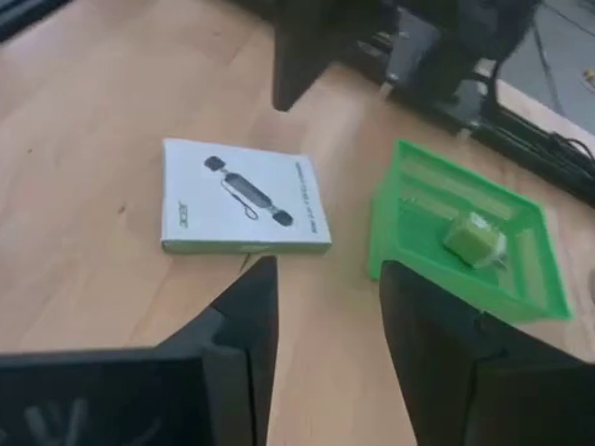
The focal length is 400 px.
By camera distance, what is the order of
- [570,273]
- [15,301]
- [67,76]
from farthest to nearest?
[570,273] > [67,76] > [15,301]

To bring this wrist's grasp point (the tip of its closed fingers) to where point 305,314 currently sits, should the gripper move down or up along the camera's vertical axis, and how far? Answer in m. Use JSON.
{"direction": "down", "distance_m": 0.044}

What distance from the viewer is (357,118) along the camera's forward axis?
41.6 cm

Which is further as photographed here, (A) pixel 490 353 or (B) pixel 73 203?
(B) pixel 73 203

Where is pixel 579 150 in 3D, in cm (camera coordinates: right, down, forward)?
(36.3, -9.3, 50.9)

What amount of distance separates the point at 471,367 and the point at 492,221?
0.338m

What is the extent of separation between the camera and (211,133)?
32.5 cm

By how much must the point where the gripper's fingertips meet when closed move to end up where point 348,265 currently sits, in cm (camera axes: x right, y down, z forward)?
(2.8, 1.5, 19.8)

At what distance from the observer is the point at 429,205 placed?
35.9 cm

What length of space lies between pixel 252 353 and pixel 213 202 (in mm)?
209

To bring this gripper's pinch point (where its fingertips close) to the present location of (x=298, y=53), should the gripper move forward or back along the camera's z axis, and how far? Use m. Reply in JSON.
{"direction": "forward", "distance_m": 0.108}

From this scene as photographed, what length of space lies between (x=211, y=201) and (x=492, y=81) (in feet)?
1.209

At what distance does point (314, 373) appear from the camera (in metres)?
0.252

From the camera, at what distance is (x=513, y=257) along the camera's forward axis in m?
0.346

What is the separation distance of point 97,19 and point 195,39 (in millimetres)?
85

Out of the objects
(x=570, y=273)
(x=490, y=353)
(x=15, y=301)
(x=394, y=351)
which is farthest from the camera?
(x=570, y=273)

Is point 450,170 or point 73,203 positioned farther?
point 450,170

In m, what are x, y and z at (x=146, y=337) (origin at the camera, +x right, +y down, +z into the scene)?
(-0.084, 0.064, 0.225)

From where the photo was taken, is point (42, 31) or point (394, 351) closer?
point (394, 351)

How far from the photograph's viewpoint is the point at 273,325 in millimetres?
95

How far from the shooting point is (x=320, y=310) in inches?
10.92

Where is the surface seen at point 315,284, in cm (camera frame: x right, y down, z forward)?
(1.3, 4.4, 28.7)

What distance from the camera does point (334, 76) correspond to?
1.446 ft

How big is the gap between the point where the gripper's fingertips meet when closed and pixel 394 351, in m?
0.023

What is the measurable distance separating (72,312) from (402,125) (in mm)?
361

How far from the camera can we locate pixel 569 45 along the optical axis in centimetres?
351.3

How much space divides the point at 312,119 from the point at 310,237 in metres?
0.148
